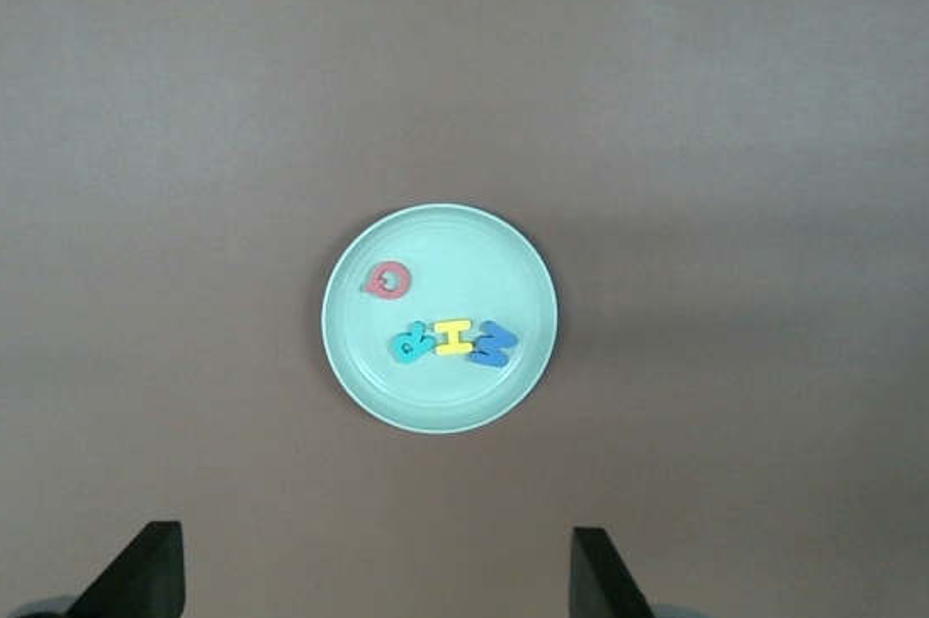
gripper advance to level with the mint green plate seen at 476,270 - 41.4 centimetres
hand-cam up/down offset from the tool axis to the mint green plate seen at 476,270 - 6.1 centimetres up
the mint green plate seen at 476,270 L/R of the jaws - Right
